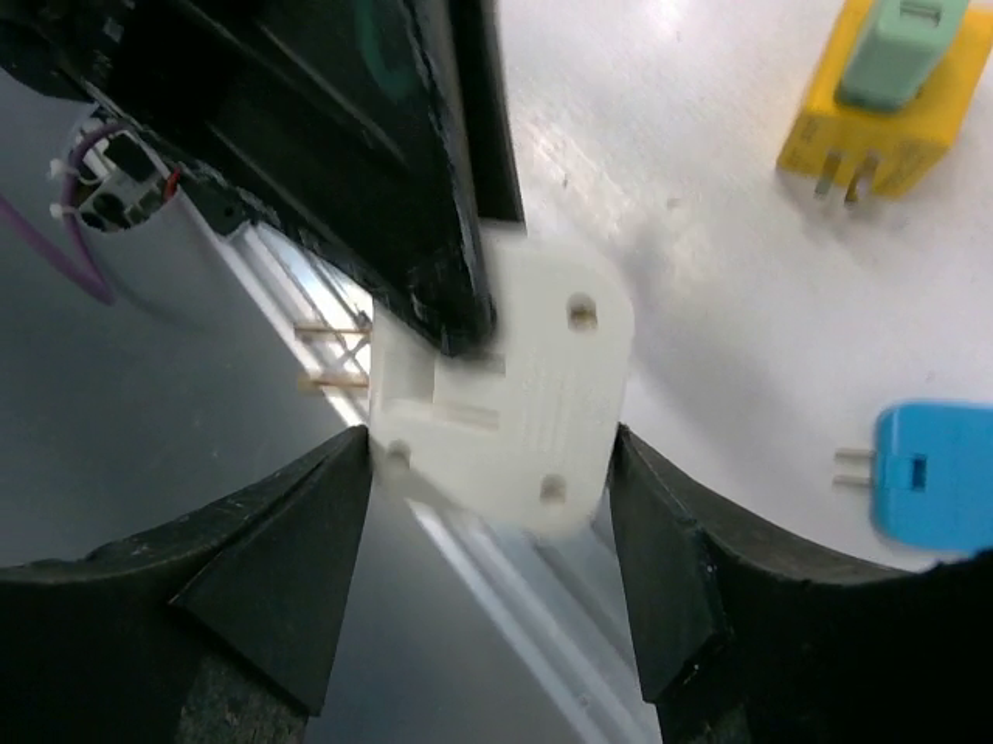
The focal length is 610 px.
In the camera's view, would moving the gripper a little to the right bring it sideways nearer to the blue plug near column 939, row 496?
Answer:
yes
Would light from a torch held at the green plug near column 916, row 55 have to travel left or right across the picture to reach the white plug near column 528, row 372?
Answer:
left
Would panning the wrist camera slightly left bring the yellow socket block near column 869, row 148 nearer the image centre?
Answer:
no
With the camera held level facing south, which way from centre lies the green plug near column 916, row 55, west or east?
Answer:
west
If the camera were pointing due north, would the white plug near column 528, row 372 be east or west of the yellow socket block near column 869, row 148?
Answer:
west
If depth keying removed only the more distant of the white plug near column 528, row 372 and the blue plug near column 939, row 496, would the blue plug near column 939, row 496 disappear from the picture?
Answer:
yes
